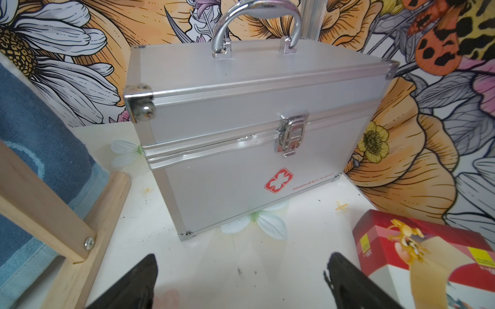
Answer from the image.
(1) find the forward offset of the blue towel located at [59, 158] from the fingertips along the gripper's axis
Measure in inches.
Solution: around 3.7 in
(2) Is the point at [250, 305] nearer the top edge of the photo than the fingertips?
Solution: no
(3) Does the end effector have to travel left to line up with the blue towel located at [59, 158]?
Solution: yes
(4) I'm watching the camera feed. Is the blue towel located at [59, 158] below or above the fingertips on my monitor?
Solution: above
